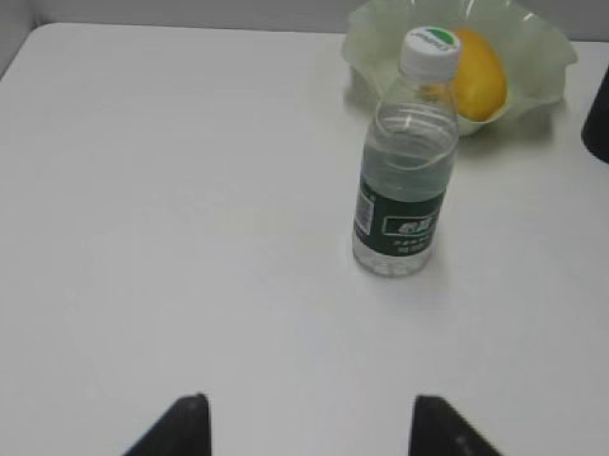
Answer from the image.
Width of the bottle please.
1: 3 centimetres
2: 11 centimetres
3: 6 centimetres
4: 2 centimetres
Answer: 3
Estimate the actual length of the bottle.
1: 9 centimetres
2: 17 centimetres
Answer: 2
